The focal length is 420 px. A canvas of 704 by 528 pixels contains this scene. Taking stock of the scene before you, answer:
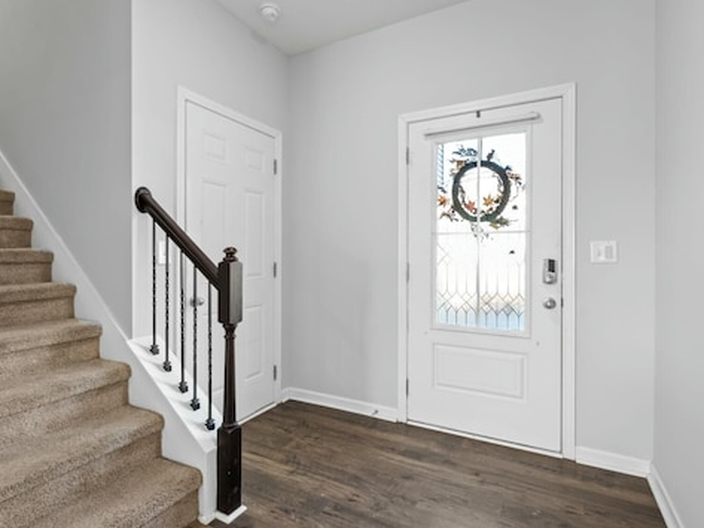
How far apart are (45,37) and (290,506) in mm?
3015

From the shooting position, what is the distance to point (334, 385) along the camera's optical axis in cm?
313

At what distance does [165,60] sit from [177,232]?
1.05m

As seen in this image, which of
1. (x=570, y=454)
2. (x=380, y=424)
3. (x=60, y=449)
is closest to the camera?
(x=60, y=449)

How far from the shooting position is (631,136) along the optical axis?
2.19 meters

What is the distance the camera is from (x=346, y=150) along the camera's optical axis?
9.92ft

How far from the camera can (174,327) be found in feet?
7.84

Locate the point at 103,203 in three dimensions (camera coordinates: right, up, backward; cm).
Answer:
(-135, 33, -223)

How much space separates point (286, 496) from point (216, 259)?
56.2 inches

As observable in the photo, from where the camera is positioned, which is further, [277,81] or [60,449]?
[277,81]

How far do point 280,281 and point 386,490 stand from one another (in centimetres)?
166

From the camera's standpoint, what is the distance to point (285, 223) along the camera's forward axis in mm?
3248

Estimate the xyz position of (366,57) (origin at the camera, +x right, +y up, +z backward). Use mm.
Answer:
(105, 1482, -2938)

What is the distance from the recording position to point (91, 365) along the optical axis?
2.08 meters

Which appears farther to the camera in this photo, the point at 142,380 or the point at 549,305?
the point at 549,305

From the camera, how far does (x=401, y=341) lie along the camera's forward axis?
2.86 metres

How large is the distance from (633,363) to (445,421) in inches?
44.3

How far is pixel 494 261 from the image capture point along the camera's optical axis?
257cm

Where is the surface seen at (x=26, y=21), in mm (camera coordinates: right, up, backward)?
(-2093, 1559, -2586)

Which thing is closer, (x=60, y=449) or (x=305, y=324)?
(x=60, y=449)

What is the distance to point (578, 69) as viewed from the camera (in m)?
2.31

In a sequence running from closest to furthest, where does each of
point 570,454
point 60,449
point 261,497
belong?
point 60,449
point 261,497
point 570,454

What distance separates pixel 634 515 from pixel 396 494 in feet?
3.42
